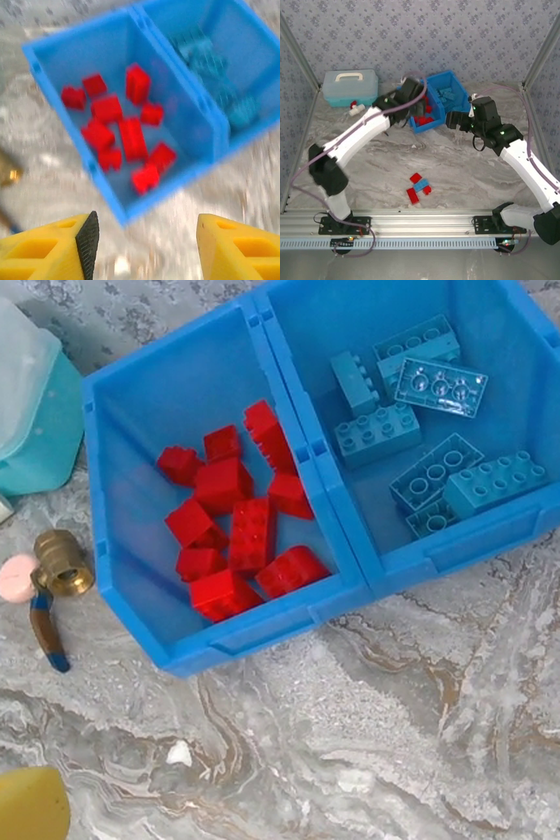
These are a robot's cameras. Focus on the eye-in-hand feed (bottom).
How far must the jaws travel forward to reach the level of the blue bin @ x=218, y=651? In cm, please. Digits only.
22.7
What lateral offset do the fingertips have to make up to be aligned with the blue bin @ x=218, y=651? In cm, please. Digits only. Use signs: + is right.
-6.3
